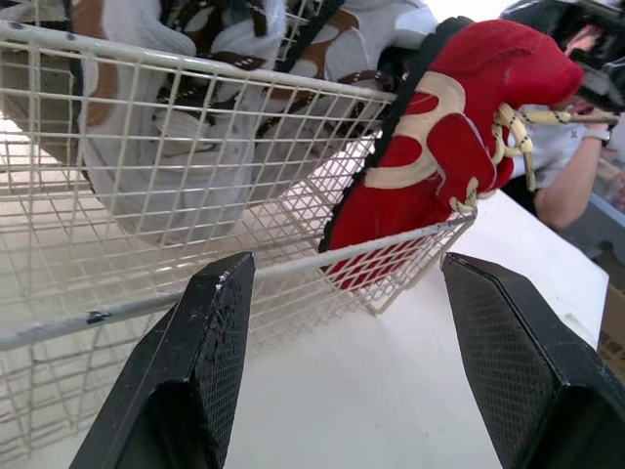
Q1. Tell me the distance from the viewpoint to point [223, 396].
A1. Its depth is about 70 mm.

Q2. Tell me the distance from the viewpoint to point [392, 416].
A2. Its depth is about 237 mm.

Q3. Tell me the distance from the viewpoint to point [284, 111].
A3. Its depth is about 179 mm.

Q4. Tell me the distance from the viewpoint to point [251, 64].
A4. Its depth is about 137 mm.

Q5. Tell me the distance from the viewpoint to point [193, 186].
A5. Its depth is about 170 mm.

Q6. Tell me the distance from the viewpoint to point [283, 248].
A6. Its depth is about 308 mm.

